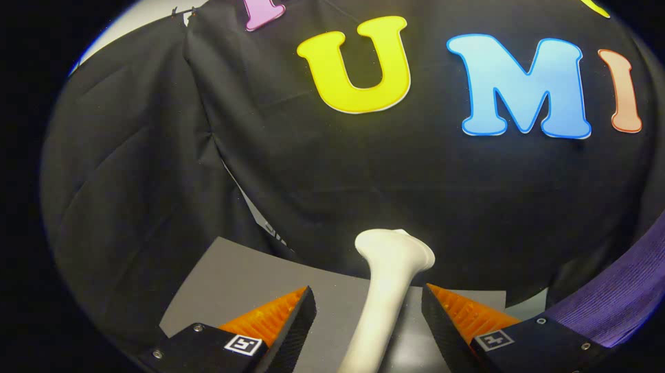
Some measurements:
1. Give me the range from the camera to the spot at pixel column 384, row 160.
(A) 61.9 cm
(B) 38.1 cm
A
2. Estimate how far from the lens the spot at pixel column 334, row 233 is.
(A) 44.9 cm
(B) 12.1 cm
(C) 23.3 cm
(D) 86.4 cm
D
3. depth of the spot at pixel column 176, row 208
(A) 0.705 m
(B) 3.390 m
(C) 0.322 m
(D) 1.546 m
A
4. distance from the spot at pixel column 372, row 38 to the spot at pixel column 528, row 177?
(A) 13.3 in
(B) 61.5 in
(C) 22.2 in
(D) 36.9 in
C
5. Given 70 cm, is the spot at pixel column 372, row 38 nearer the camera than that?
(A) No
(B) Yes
B
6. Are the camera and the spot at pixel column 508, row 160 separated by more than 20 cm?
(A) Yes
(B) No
A
